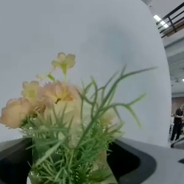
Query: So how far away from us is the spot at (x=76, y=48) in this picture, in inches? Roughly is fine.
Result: 13
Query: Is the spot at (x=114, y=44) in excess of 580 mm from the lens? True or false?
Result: False.
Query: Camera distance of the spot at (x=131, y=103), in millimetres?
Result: 390
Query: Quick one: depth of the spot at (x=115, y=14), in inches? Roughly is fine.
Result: 18
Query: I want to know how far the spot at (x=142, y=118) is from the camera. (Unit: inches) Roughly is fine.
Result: 16
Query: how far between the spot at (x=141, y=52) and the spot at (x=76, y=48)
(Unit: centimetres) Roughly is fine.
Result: 37
